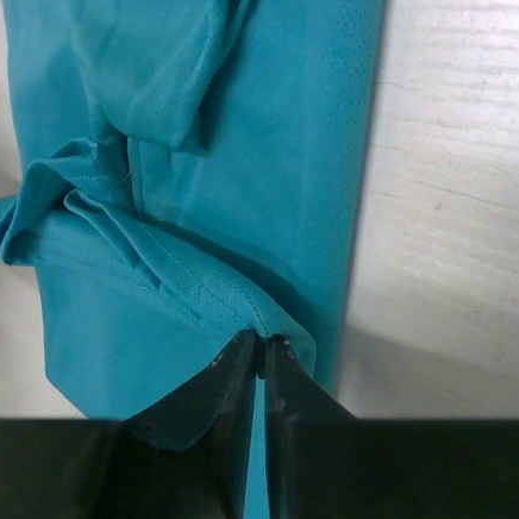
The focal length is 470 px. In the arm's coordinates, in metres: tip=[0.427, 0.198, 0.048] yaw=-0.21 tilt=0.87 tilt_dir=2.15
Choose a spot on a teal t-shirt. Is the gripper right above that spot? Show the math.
Teal t-shirt: at (292, 119)
Spot straight below the gripper: (270, 340)
Gap right in the picture ≈ -0.009 m, after correcting for the viewing angle (in raw pixels, the point is right of the landing spot)
Gap up in the picture ≈ 0.069 m
Picture right, in the arm's axes = (cos(yaw), sin(yaw)) = (cos(-0.21), sin(-0.21)) = (0.978, -0.208)
Picture up, in the arm's axes = (-sin(yaw), cos(yaw)) = (0.208, 0.978)
Move = gap right × picture right + gap up × picture up = -0.009 × (0.978, -0.208) + 0.069 × (0.208, 0.978) = (0.006, 0.069) m
New position = tip + move = (0.427, 0.198) + (0.006, 0.069) = (0.433, 0.267) m
Distance to move = √(0.006² + 0.069²) = 0.069 m
Lined up (within 0.02 m)? 0.069 ≥ 0.02, so no
